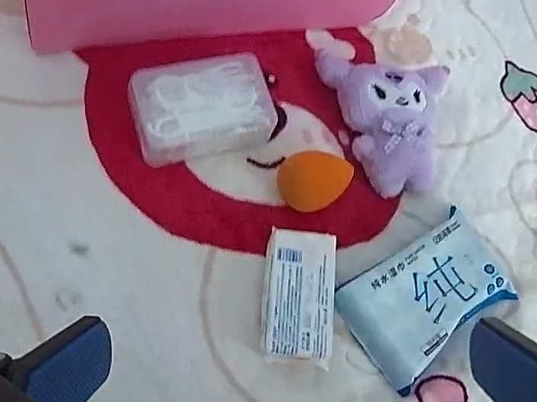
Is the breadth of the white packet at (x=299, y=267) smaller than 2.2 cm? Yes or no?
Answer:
no
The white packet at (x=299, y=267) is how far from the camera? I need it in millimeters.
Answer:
Maybe 350 mm.
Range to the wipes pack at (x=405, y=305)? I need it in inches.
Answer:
The wipes pack at (x=405, y=305) sits about 14.4 in away.
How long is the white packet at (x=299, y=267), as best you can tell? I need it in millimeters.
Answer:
Roughly 81 mm.
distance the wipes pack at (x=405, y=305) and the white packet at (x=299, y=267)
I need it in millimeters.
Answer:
Around 77 mm.
